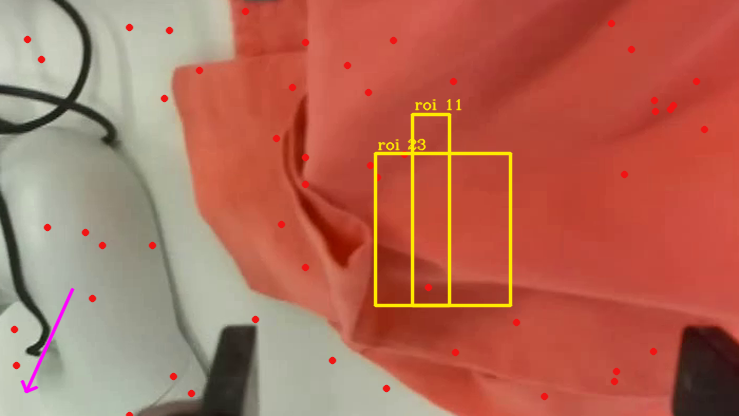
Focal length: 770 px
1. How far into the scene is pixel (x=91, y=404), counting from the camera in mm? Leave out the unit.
312
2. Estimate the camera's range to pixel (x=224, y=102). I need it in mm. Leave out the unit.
275
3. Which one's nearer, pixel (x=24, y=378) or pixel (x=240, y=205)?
pixel (x=240, y=205)
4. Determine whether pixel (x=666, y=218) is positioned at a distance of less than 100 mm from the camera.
No.
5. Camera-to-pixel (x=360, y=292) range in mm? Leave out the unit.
256
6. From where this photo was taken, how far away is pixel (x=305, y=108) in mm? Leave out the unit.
255
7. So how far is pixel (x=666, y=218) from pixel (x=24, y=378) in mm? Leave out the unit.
388
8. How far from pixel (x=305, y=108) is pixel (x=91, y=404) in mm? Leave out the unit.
159
